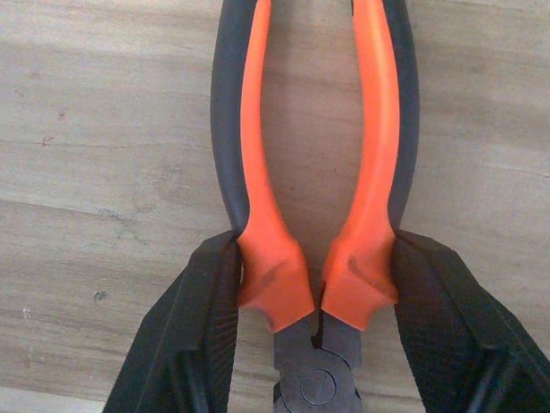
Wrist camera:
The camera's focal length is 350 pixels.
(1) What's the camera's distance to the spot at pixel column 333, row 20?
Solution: Depth: 104 mm.
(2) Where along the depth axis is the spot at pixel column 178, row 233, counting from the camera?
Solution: 107 mm from the camera.
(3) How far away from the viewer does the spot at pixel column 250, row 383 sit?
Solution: About 106 mm from the camera.
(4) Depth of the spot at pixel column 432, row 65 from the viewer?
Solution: The spot at pixel column 432, row 65 sits about 106 mm away.
